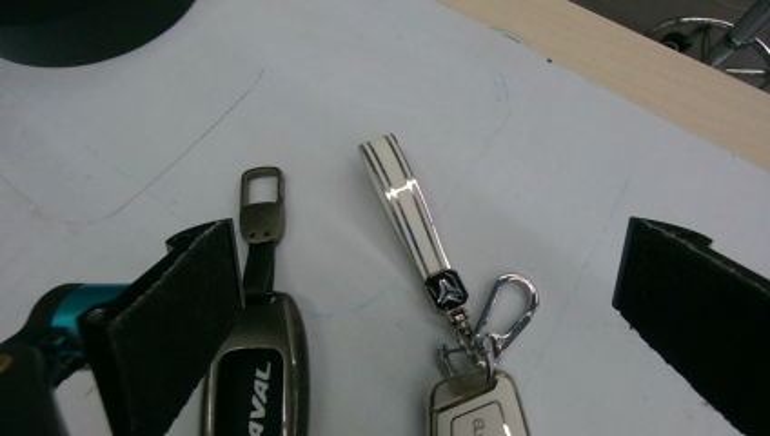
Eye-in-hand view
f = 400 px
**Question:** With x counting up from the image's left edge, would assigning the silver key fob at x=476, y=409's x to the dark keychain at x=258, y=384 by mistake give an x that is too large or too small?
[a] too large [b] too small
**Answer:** a

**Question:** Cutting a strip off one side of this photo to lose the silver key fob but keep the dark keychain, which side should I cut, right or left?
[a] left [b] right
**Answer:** b

